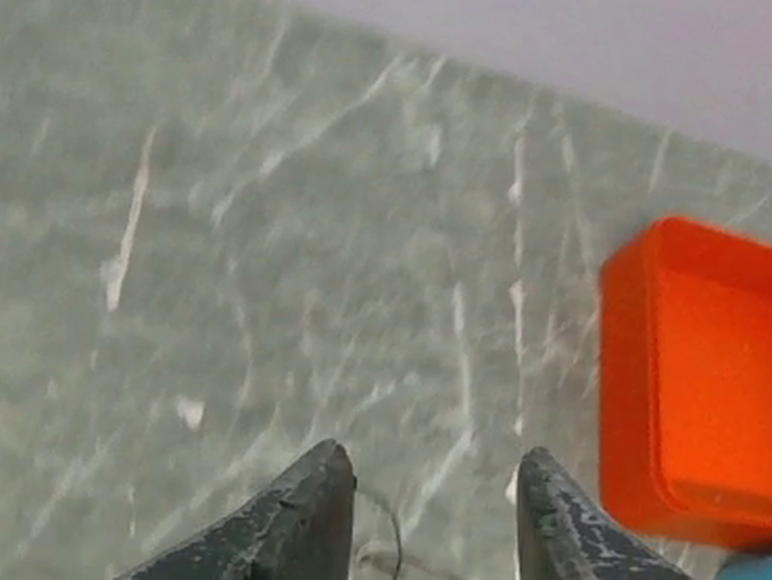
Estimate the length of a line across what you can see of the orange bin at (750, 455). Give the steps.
Real size ≈ 19.5 cm
Opposite edges: (753, 240), (753, 547)
Size in pixels = 547 − 240 = 307 px
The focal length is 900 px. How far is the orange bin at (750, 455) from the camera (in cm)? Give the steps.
Distance from the camera = focal length × real size / size in pixels = 900 × 19.5 / 307 = 57.2 cm
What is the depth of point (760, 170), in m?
0.69
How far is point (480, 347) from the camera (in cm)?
52.3
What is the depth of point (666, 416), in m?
0.56
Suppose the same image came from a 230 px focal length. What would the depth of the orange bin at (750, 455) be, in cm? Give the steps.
Distance from the camera = focal length × real size / size in pixels = 230 × 19.5 / 307 = 14.6 cm
